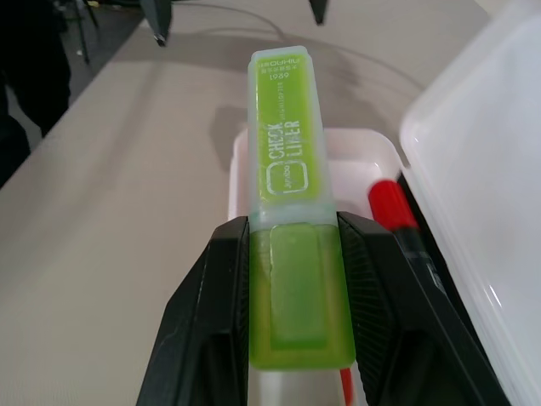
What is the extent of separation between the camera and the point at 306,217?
0.09 metres

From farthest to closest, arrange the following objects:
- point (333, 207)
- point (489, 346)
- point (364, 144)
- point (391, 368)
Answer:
1. point (364, 144)
2. point (489, 346)
3. point (333, 207)
4. point (391, 368)

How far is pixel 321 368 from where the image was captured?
3.06 inches

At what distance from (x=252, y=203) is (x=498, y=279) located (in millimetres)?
129

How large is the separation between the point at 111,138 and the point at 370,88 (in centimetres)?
23.7

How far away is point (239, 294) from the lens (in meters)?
0.07

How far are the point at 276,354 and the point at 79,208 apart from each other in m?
0.18

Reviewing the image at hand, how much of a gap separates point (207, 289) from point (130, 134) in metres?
0.22

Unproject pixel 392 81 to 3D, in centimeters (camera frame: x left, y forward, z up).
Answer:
(-12.2, 33.5, 12.2)

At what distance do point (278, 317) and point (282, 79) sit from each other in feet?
0.28

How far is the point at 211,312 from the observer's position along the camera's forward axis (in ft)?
0.20

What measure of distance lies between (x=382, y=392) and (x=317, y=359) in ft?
0.05

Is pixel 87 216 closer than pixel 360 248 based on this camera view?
No

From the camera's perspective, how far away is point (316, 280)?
81 mm

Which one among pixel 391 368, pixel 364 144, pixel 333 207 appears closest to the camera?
pixel 391 368

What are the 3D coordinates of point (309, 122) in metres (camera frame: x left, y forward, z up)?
(-0.013, 0.111, 0.027)

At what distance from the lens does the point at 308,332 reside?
0.08 meters

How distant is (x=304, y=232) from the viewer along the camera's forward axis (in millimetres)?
89

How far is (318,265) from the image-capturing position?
0.270 ft

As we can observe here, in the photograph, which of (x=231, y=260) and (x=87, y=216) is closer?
(x=231, y=260)

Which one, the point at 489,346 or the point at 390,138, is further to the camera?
the point at 390,138

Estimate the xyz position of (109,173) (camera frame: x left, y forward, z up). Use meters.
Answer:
(0.110, 0.226, 0.020)

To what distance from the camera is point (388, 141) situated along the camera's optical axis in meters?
0.24
